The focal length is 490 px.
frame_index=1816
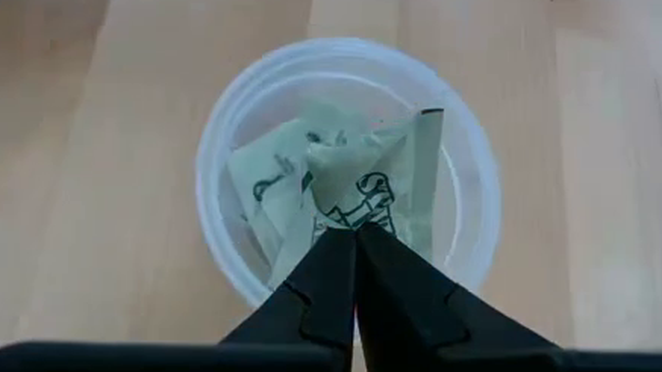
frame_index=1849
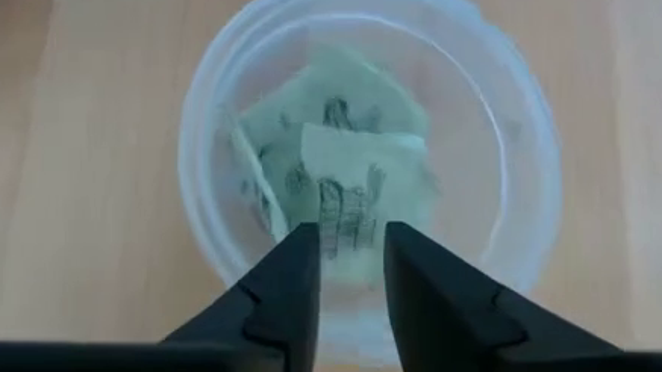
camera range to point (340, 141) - 0.16 m
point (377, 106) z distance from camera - 0.17 m
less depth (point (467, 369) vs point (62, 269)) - point (467, 369)
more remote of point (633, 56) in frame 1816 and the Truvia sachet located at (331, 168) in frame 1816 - point (633, 56) in frame 1816
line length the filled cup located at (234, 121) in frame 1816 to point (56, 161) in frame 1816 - 0.08 m
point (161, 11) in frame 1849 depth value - 0.18 m
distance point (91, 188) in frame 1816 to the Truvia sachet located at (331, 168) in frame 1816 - 0.10 m
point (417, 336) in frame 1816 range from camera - 0.06 m
